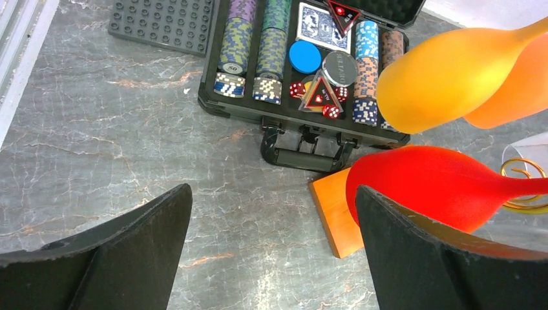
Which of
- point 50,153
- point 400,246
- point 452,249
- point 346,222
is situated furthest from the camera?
point 346,222

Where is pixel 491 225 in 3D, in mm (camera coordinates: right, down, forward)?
(417, 136, 541)

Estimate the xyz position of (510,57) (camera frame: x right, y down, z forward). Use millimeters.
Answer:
(172, -73, 204)

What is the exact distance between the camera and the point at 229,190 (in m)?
0.40

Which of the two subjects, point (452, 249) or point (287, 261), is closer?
point (452, 249)

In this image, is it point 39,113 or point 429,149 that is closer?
point 429,149

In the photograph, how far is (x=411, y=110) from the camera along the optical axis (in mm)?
266

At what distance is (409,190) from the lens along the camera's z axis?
0.20 meters

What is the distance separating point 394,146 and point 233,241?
297mm

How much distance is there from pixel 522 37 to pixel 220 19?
0.33m

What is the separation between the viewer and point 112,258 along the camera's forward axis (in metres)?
0.08

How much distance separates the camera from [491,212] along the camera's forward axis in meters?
0.17

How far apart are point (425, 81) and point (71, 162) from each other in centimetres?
40.4

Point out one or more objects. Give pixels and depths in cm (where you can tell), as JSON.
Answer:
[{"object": "red glass", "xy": [433, 187]}, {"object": "dark studded plate", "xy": [161, 22], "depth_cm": 39.2}]

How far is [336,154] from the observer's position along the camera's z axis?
0.43 metres

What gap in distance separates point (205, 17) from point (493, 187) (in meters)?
0.41

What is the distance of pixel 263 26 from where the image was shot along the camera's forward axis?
0.40 metres

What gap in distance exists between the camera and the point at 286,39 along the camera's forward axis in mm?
401
